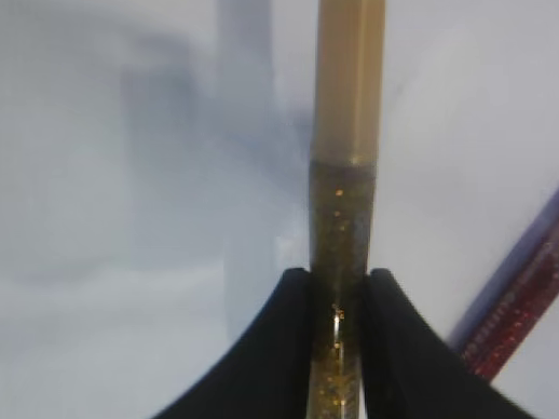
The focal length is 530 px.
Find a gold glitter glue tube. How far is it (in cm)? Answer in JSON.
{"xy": [352, 14], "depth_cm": 9.6}
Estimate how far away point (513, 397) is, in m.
0.197
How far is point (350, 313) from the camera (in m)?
0.111
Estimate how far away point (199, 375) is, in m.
0.167
